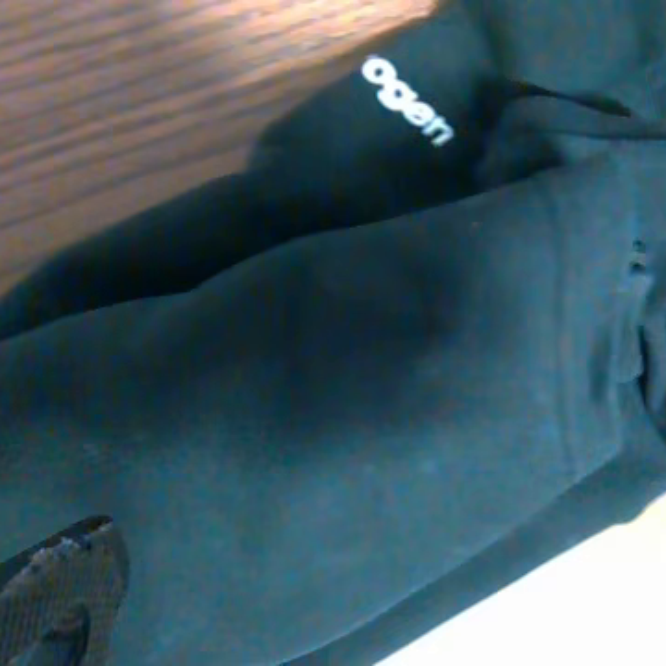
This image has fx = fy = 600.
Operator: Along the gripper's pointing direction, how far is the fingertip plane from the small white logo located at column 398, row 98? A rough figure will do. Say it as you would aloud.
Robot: Twelve centimetres.
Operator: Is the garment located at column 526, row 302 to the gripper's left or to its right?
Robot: Right.
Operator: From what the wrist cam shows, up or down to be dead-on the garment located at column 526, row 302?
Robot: Up.
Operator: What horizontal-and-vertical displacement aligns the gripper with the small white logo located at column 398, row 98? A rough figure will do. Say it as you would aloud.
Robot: Zero centimetres left; six centimetres up.
